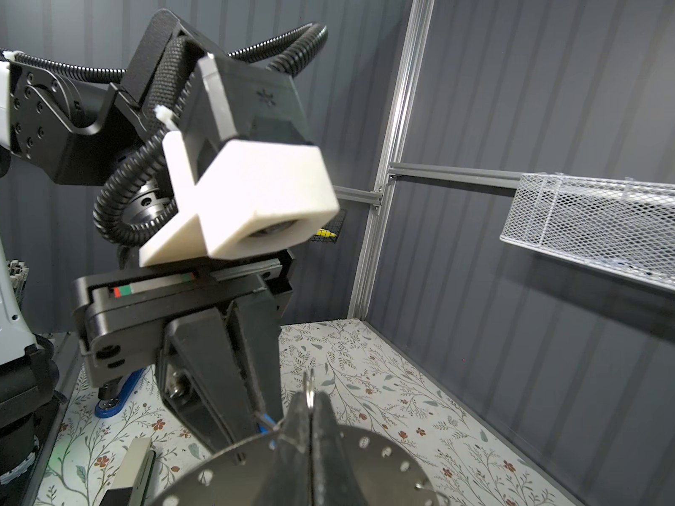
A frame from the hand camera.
Prompt: Check whether the spot at pixel (x=31, y=453) lies at a greater depth than the spot at pixel (x=464, y=261).
Response: Nope

Prompt: What distance is there between the spot at pixel (x=607, y=384) and the spot at pixel (x=505, y=243)?
Response: Roughly 0.259 m in a straight line.

Prompt: what is the distance from camera to the spot at pixel (x=505, y=243) minus the distance to the spot at pixel (x=607, y=384)
Response: 0.125 m more distance.

Prompt: depth of the spot at pixel (x=341, y=97)
Response: It's roughly 0.755 m from the lens.

Prompt: Tell me if the spot at pixel (x=649, y=17) is beyond 0.75 m from the camera.
Response: Nope

Prompt: Distance of the spot at pixel (x=498, y=399) from the lens?
Response: Roughly 0.634 m.

Prompt: How far do you reckon the spot at pixel (x=464, y=261) is from the spot at pixel (x=31, y=453)?
Response: ~0.803 m

